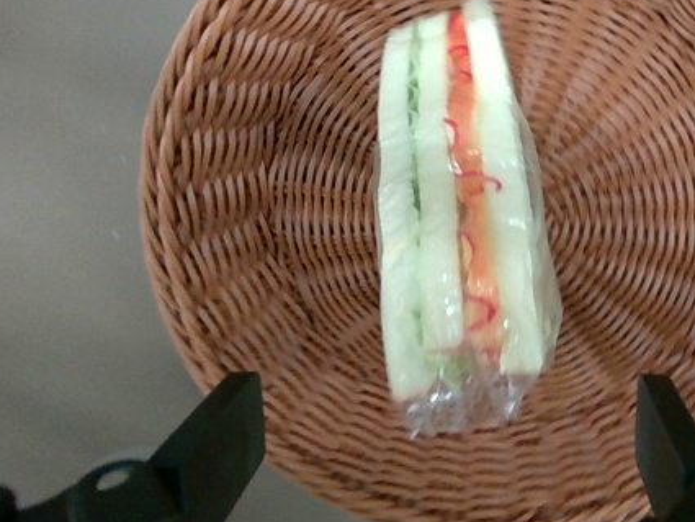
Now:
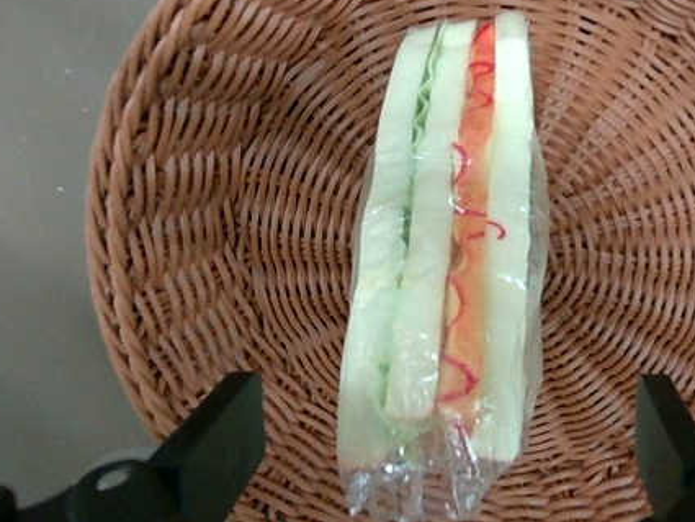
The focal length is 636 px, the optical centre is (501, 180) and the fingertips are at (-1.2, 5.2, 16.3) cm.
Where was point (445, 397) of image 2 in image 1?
[471, 327]
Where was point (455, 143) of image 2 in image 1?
[446, 118]
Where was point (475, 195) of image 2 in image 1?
[470, 158]
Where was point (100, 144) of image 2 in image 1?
[144, 182]
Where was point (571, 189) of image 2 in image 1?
[561, 144]
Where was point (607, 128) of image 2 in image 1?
[585, 85]
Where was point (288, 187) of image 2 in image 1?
[312, 192]
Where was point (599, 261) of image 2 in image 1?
[599, 206]
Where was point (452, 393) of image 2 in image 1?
[477, 323]
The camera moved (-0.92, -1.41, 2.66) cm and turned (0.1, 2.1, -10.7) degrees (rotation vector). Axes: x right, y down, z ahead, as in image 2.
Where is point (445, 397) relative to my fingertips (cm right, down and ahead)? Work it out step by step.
Match in image 1: (471, 327)
Lens distortion: small
With the camera's turn undone = (471, 327) rotated by (-0.1, -2.1, 10.7) degrees = (421, 318)
Parallax in y = 318 - 397 = -79 px
Pixels from centre = 318 - 180 = 138 px
Depth = (focal length * move down - pixels from centre * move ahead) / parallax = (636 * (-1.41) - 138 * 2.66) / (-79) = (-896.76 - 367.08) / (-79) = -1263.84 / (-79) = 16.0 cm
Right of the camera = (x - centre x) * depth / focal length = (445 - 501) * 16.0 / 636 = -1.4 cm
Down from the camera = (y - centre y) * depth / focal length = (397 - 180) * 16.0 / 636 = 5.5 cm
Offset = (right, down, depth) - fingertips = (-1.4, 5.5, 16.0) - (-1.2, 5.2, 16.3) = (-0.2, 0.3, -0.3) cm
Between the fingers? yes
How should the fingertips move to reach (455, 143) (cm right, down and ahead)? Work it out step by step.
Match in image 1: (446, 118)
Lens distortion: small
With the camera's turn undone = (446, 118) rotated by (-0.1, -2.1, 10.7) degrees = (435, 108)
Parallax in y = 108 - 143 = -35 px
Pixels from centre = 108 - 180 = -72 px
Depth = (focal length * move down - pixels from centre * move ahead) / parallax = (636 * (-1.41) - (-72) * 2.66) / (-35) = (-896.76 - (-191.52)) / (-35) = -705.24 / (-35) = 20.1 cm
Right of the camera = (x - centre x) * depth / focal length = (455 - 501) * 20.1 / 636 = -1.5 cm
Down from the camera = (y - centre y) * depth / focal length = (143 - 180) * 20.1 / 636 = -1.2 cm
Offset = (right, down, depth) - fingertips = (-1.5, -1.2, 20.1) - (-1.2, 5.2, 16.3) = (-0.3, -6.4, 3.8) cm
Between the fingers? no
